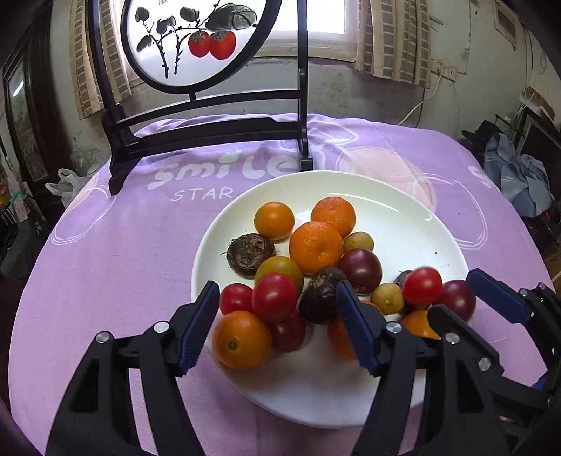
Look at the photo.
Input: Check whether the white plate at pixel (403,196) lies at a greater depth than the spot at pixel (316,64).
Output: no
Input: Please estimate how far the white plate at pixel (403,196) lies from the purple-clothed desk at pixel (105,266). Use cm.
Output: 36.7cm
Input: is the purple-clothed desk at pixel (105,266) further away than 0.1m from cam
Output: yes
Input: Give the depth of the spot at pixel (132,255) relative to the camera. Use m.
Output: 0.209m
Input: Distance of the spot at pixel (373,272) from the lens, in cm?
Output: 15.2cm
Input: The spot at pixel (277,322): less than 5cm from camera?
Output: no
